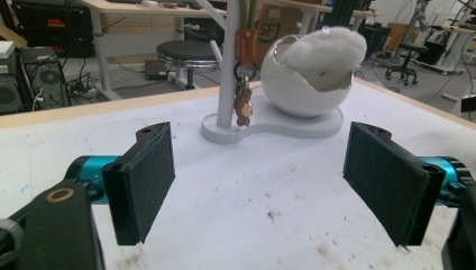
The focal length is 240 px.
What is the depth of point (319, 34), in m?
0.302
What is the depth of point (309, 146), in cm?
33.2
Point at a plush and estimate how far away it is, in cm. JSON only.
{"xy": [325, 55], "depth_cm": 30.3}
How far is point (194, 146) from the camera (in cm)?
29.6
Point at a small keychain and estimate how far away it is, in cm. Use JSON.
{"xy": [244, 106], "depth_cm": 30.1}
